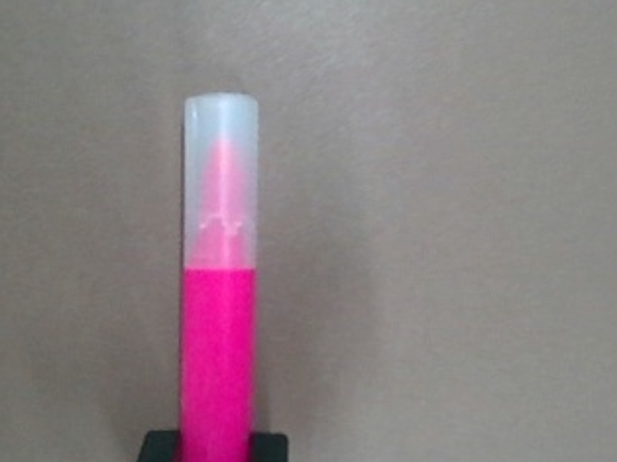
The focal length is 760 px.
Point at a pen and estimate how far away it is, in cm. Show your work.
Location: (221, 380)
Edge pixels: (181, 383), (253, 385)
Apparent span = √((253 − 181)² + (385 − 383)²) = 72 px
Actual span ≈ 1.5 cm
Depth = focal length × actual span / apparent span = 760 × 1.5 / 72 = 15.8 cm
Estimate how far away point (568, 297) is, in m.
0.169
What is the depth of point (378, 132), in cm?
16.8
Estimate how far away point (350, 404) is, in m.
0.166
